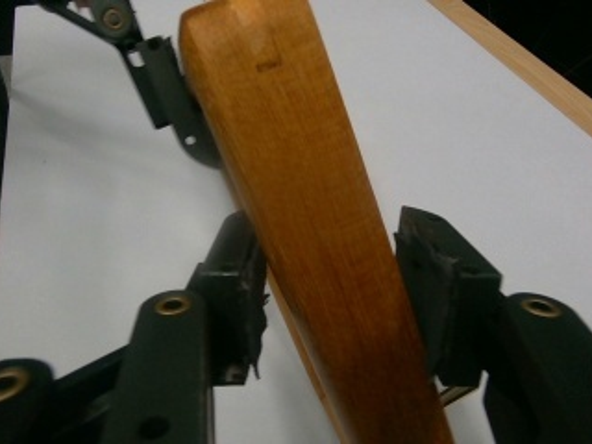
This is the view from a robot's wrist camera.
(1) So how far away from us is the bar at (298, 167) in this picture? Tell me briefly. Don't guess: give "skip" if it isn't shown.
Solution: 75 mm.
